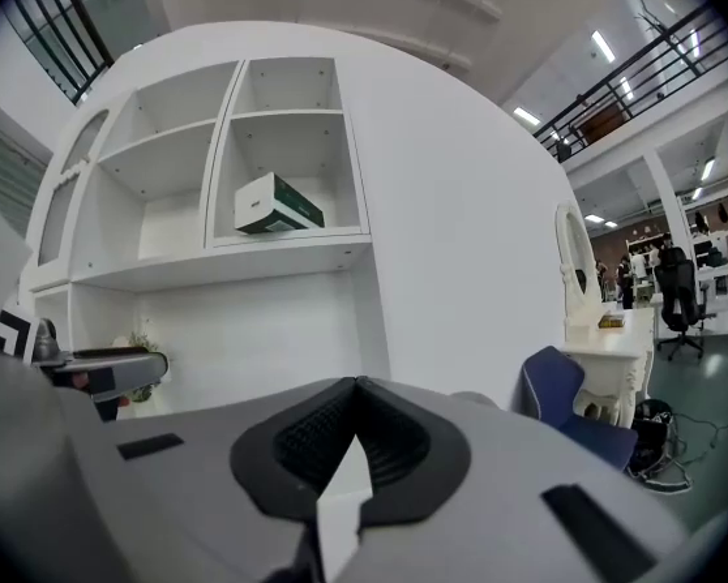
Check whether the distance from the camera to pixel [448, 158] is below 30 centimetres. No.
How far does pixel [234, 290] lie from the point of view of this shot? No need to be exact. Roughly 49 centimetres.
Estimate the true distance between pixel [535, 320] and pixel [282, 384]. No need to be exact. Roughly 107 centimetres.
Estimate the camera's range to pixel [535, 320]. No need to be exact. Roughly 76 centimetres.
